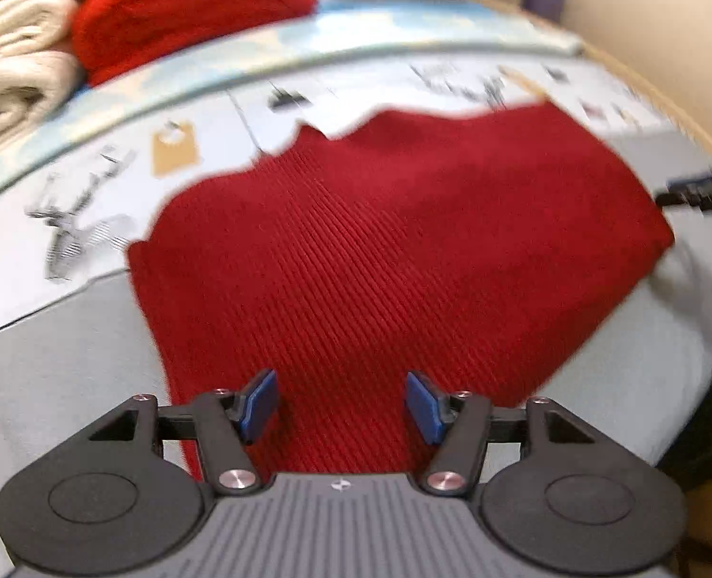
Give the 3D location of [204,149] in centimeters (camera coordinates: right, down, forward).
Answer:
(-17.3, -16.2, 36.0)

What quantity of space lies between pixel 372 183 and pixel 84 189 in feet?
1.163

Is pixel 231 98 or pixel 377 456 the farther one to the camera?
pixel 231 98

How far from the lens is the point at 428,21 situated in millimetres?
695

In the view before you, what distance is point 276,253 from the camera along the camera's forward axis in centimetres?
21.5

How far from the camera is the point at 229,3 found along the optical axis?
0.551 metres

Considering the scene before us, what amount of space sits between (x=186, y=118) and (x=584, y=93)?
2.400 ft

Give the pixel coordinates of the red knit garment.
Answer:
[392, 259]

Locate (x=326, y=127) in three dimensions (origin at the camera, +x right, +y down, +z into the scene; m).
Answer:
(-0.033, -0.187, 0.380)

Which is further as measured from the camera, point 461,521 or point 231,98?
point 231,98

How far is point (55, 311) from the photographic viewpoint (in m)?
0.234

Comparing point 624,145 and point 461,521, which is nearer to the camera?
point 461,521

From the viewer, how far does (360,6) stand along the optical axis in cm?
75.0

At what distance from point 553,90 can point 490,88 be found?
163 millimetres

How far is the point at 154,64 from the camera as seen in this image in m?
0.561

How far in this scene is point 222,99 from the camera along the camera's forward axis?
43.6cm

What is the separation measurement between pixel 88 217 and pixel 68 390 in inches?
8.00

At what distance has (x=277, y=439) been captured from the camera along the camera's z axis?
154mm
